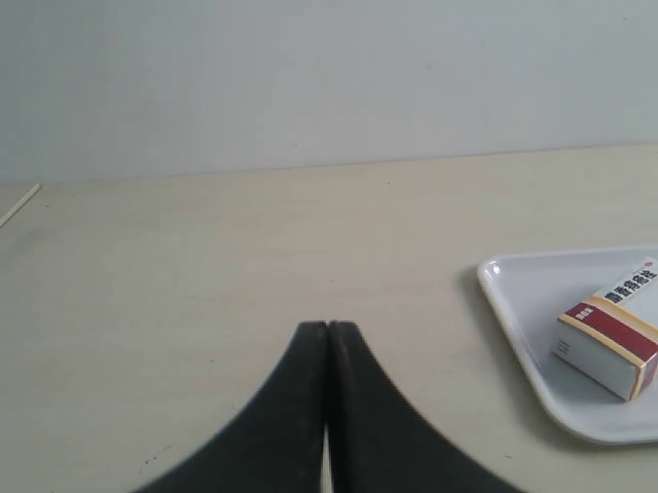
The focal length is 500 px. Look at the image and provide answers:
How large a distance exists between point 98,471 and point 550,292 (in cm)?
36.2

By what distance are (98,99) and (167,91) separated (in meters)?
0.09

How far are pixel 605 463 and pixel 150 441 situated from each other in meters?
0.28

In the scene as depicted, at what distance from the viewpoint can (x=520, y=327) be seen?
1.297 feet

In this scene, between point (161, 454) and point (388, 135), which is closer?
point (161, 454)

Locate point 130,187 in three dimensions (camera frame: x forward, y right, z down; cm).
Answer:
(67.8, -26.3, -4.8)

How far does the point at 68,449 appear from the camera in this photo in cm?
32.7

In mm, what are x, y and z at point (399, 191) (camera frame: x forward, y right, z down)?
(620, 89, -40)

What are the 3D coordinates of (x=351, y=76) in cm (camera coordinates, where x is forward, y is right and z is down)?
(64.2, 3.0, -18.7)

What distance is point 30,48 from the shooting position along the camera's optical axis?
0.61 meters

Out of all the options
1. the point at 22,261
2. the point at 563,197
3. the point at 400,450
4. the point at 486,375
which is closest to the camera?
the point at 400,450

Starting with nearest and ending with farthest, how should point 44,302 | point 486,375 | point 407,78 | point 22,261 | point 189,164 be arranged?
point 486,375 < point 44,302 < point 22,261 < point 407,78 < point 189,164

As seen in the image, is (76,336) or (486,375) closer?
(486,375)

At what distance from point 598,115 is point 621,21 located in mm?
121

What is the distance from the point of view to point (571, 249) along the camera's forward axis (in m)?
0.49

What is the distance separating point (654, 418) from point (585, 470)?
6.5 cm

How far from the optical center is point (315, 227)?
555 mm

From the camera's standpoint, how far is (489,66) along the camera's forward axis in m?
0.64

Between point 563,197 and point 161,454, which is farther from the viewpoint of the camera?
point 563,197

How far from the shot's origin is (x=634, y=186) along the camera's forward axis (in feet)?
1.95

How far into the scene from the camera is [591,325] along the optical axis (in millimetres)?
345

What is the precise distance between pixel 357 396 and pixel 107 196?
0.65 m

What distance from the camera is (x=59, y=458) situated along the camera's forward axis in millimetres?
322
